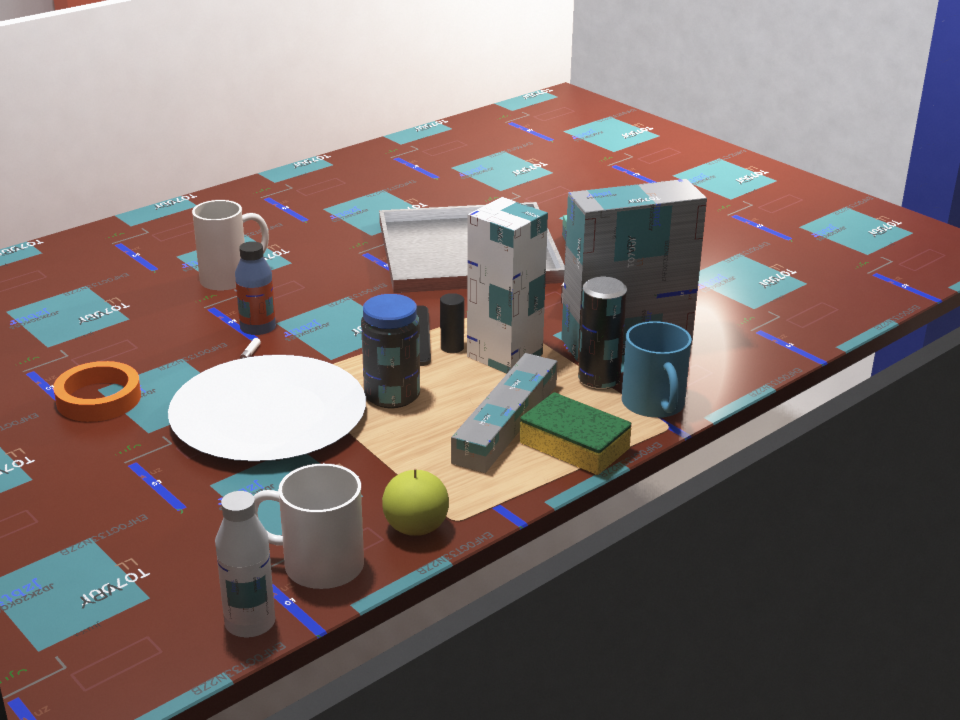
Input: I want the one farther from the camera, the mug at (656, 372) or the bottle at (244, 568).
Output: the mug
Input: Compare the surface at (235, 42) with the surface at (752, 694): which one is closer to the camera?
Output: the surface at (752, 694)
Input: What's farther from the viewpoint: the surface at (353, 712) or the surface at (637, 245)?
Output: the surface at (637, 245)
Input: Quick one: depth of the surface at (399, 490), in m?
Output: about 1.41m
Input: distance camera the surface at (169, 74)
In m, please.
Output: about 2.09m
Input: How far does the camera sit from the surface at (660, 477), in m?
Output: about 2.98m
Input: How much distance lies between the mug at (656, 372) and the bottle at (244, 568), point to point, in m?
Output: about 0.58m
